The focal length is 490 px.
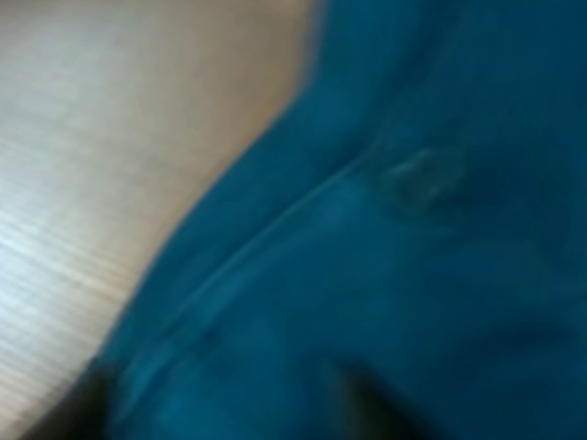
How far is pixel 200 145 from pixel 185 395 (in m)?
0.100

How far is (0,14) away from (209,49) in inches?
3.26

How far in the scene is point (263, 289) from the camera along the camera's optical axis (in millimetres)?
189

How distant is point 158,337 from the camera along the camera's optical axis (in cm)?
19.5

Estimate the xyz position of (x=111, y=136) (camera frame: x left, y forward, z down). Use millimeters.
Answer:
(74, 190, -34)

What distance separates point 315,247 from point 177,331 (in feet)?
0.212

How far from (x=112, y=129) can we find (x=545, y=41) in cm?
15.8

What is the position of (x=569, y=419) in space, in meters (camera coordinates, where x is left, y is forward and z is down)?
(-0.100, 0.195, 0.073)

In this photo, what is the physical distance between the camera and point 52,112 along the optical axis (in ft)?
0.611

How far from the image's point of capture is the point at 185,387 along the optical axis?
0.632 feet

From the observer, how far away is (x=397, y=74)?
0.571 feet

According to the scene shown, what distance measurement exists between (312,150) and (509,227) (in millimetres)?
75

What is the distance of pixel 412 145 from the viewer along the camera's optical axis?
0.178m

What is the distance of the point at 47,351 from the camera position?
21.5cm

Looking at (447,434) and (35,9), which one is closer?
(35,9)

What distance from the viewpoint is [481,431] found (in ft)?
0.642

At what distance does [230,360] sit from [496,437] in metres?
0.104

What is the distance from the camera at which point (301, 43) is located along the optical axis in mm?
185

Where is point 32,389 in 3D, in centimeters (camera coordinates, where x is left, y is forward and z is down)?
(12.4, 22.0, 8.1)
